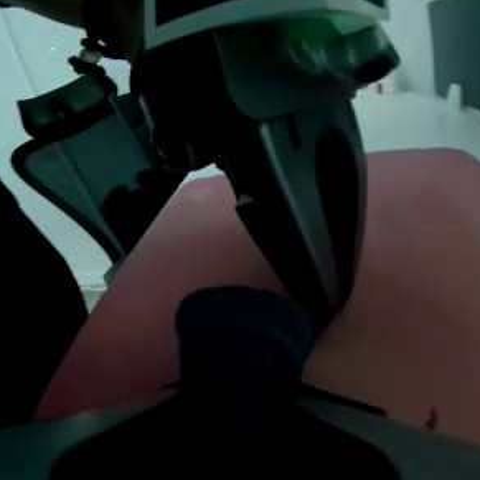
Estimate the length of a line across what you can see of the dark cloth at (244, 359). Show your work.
True size ≈ 4.8 cm
Edge pixels: (244, 286), (244, 404)
Apparent size = 404 − 286 = 118 px
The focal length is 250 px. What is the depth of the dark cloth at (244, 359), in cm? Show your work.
Distance = focal length × true size ÷ apparent size = 250 × 4.8 ÷ 118 = 10.2 cm
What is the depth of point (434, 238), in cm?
14.2
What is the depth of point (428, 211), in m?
0.163
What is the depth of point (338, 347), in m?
0.114
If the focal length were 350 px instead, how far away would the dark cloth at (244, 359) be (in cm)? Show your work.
Distance = focal length × true size ÷ apparent size = 350 × 4.8 ÷ 118 = 14.2 cm
